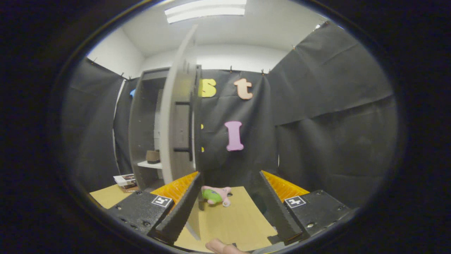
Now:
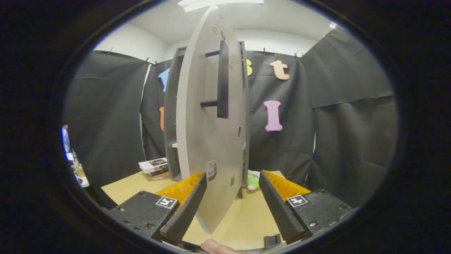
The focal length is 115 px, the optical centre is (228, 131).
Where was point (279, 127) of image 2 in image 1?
[241, 147]
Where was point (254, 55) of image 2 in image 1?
[220, 74]
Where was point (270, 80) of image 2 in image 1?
[233, 100]
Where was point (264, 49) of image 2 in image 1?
[231, 67]
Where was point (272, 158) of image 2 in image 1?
[235, 176]
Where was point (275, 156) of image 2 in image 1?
[238, 173]
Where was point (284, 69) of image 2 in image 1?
[248, 88]
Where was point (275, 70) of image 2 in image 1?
[238, 89]
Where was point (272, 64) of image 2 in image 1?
[237, 83]
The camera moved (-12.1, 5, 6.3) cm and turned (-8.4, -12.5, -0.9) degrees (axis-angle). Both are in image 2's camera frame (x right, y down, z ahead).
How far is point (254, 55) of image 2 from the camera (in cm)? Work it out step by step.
In image 1: (220, 74)
Lens distortion: too large to triangulate
Estimated depth ≈ 98.8 cm
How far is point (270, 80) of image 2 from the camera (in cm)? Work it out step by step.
In image 1: (233, 100)
Lens distortion: too large to triangulate
Estimated depth ≈ 97.0 cm
